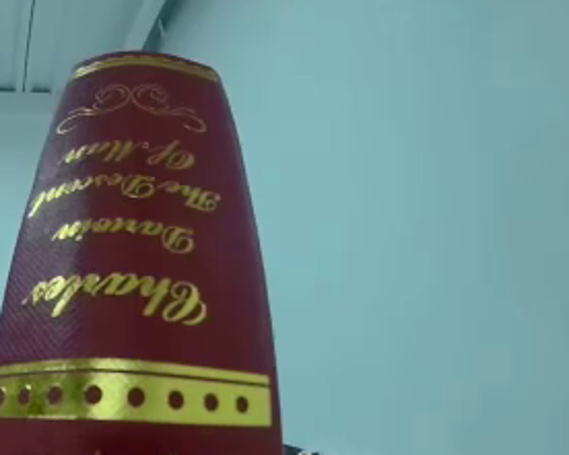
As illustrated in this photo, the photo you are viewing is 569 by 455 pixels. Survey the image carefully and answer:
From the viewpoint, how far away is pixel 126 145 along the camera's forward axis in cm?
7.3

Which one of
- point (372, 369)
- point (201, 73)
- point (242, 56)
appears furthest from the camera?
point (242, 56)

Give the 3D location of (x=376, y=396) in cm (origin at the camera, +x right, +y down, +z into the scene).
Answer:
(26.2, 40.9, 77.2)

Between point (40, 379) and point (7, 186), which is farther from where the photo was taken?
point (7, 186)

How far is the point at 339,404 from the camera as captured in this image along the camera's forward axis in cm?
83.6

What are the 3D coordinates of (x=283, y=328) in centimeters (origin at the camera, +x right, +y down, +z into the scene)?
(0.8, 32.1, 101.4)

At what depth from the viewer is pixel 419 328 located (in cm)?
73.7

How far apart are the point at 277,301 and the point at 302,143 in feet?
1.638

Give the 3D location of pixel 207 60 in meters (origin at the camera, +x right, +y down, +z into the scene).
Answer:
(-0.287, -0.754, 1.378)

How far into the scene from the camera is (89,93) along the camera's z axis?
8.6 centimetres

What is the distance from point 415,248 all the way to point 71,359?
80.7 centimetres

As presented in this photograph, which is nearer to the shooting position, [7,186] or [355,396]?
[355,396]

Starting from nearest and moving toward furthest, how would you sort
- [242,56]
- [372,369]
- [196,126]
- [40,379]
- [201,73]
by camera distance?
1. [40,379]
2. [196,126]
3. [201,73]
4. [372,369]
5. [242,56]

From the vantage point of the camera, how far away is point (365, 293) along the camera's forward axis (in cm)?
84.0

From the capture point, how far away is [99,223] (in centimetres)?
5.5

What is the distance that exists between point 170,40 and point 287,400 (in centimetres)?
183.3

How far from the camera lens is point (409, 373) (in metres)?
0.731

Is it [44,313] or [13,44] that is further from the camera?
[13,44]

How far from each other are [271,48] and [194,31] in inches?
23.14

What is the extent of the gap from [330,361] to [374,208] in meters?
0.424

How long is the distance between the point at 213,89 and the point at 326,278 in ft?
2.789

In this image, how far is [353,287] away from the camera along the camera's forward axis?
86.6 cm

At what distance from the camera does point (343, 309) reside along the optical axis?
2.879ft
